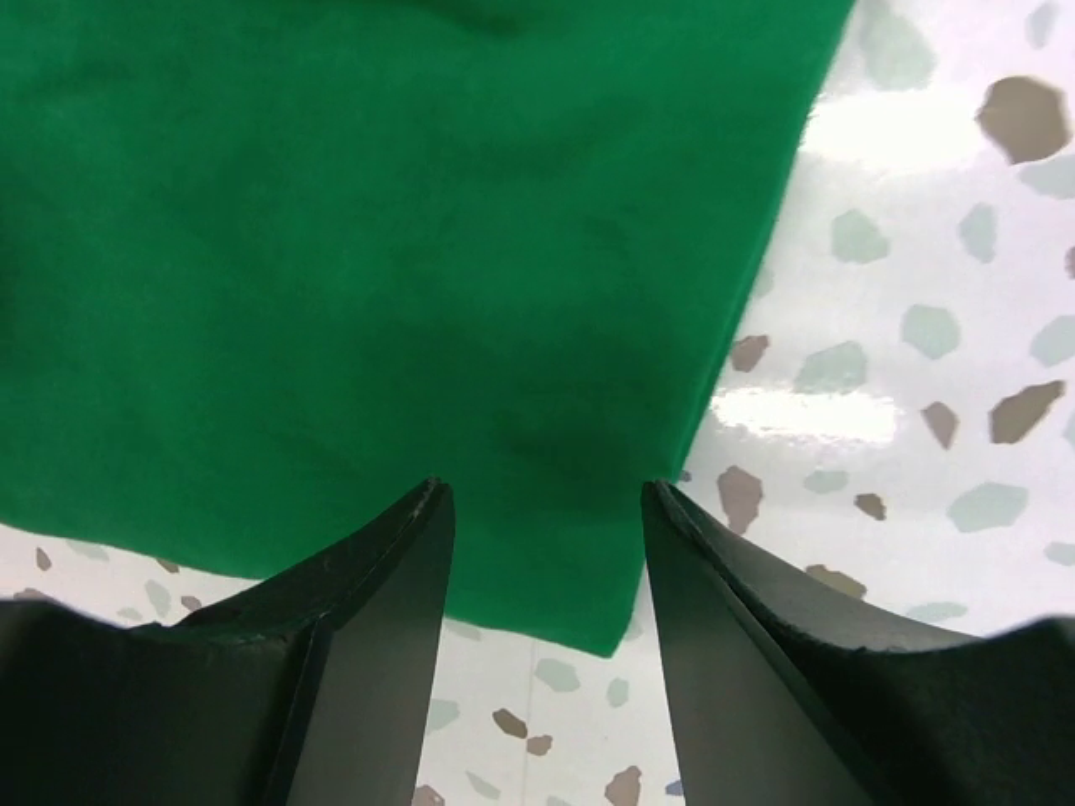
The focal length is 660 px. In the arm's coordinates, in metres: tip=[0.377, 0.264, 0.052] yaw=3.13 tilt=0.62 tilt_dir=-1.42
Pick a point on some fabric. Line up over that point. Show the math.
Fabric: at (338, 252)
Going straight down, the gripper lands at: (558, 452)
Gap right in the image ≈ -0.055 m
Gap up in the image ≈ 0.052 m
Image right, in the arm's axes = (cos(yaw), sin(yaw)) = (cos(3.13), sin(3.13)) = (-1.000, 0.012)
Image up, in the arm's axes = (-sin(yaw), cos(yaw)) = (-0.012, -1.000)
Move = gap right × image right + gap up × image up = -0.055 × (-1.000, 0.012) + 0.052 × (-0.012, -1.000) = (0.054, -0.053) m
Goal = tip + move = (0.377, 0.264) + (0.054, -0.053) = (0.431, 0.211) m
Distance to move = √(0.054² + (-0.053)²) = 0.076 m
Lined up already (within 0.02 m)? 0.076 ≥ 0.02, so no
